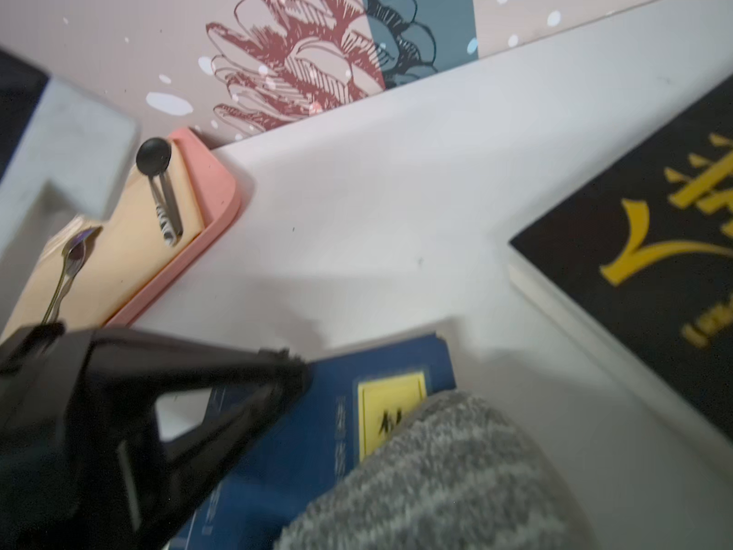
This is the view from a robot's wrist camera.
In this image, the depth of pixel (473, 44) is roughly 219mm.
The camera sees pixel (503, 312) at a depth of 121mm.
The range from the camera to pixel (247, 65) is 249mm.
